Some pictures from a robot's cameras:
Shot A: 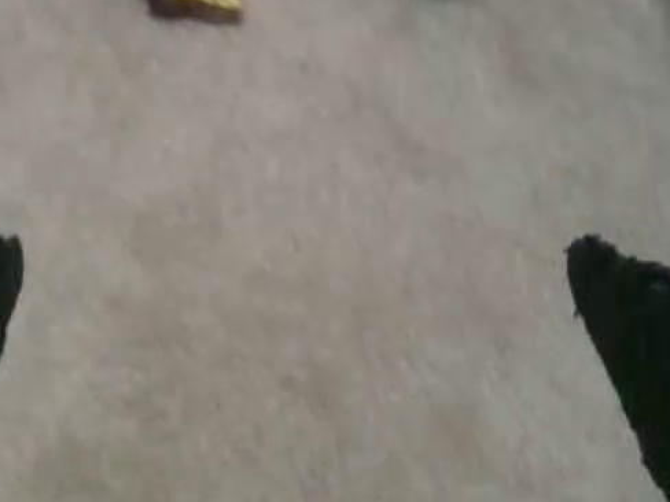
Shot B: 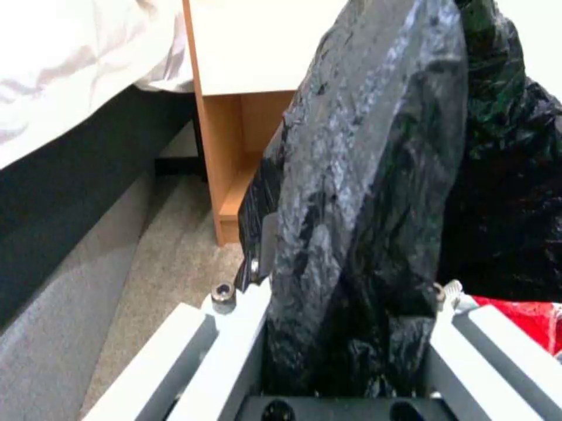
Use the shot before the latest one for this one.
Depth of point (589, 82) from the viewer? ~53.6 centimeters.
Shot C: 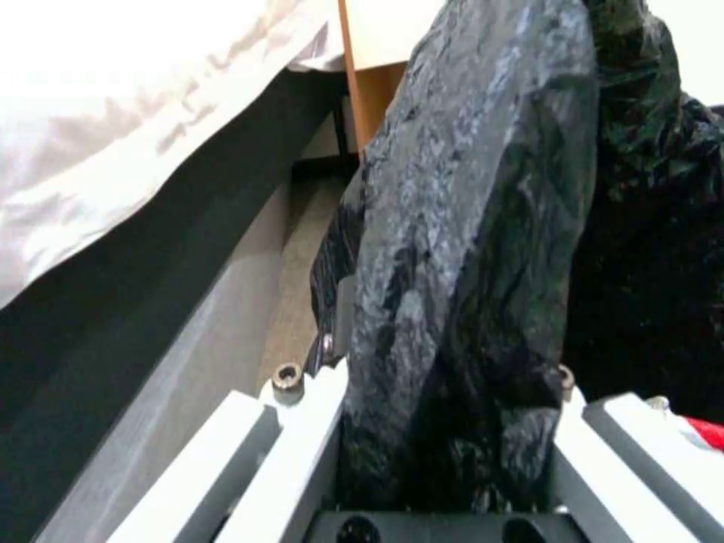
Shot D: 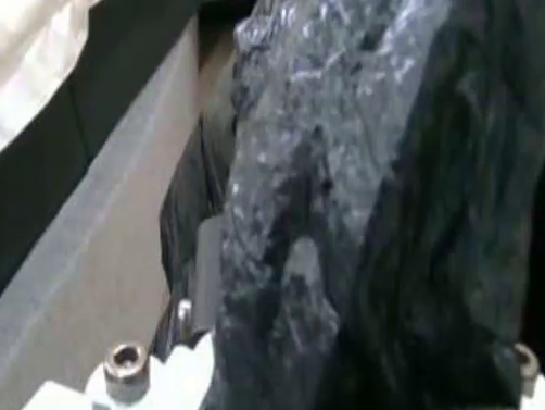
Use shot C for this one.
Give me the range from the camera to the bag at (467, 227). ~6.1 centimeters.
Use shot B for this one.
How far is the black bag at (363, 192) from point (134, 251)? ~71.8 centimeters.
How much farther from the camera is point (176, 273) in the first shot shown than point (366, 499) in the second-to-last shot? 27.6 centimeters.
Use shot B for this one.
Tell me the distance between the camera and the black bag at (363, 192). ~6.0 centimeters.
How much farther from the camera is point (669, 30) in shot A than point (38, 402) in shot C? 36.4 centimeters.
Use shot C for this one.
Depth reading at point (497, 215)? ~6.0 centimeters.
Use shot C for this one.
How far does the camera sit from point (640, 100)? ~13.6 centimeters.
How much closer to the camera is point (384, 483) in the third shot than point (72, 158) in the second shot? 28.5 centimeters.
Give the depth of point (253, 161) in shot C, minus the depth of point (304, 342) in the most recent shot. 42.8 centimeters.
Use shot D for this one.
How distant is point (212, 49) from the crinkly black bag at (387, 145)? ~130.3 centimeters.
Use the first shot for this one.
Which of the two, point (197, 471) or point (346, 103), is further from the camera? Point (346, 103).
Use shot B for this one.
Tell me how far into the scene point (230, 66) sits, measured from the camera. ~52.1 centimeters.
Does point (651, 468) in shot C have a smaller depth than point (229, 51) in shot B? Yes.
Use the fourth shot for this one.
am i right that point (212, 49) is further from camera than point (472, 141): Yes.
